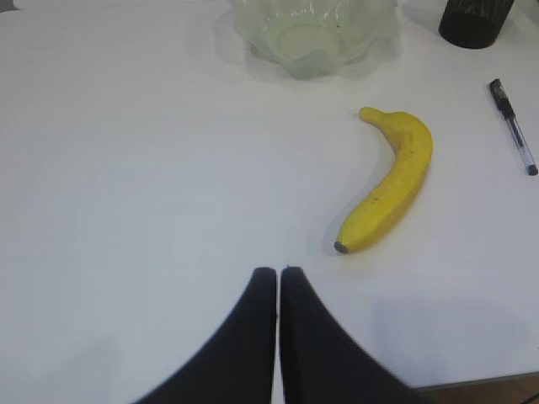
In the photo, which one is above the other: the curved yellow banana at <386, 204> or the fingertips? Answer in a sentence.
In the photo, the curved yellow banana at <386, 204> is above the fingertips.

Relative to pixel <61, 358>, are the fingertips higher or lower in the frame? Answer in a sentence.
In the frame, the fingertips appear higher than pixel <61, 358>.

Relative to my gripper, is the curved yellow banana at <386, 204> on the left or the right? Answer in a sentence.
To grasp the curved yellow banana at <386, 204>, the jaws have to slide right.

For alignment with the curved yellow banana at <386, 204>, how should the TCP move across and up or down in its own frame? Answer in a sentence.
The alignment correction needed for the curved yellow banana at <386, 204> in the gripper frame is 3.9 inches right and 2.9 inches down.

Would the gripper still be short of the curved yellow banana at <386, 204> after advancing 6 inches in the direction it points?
Yes

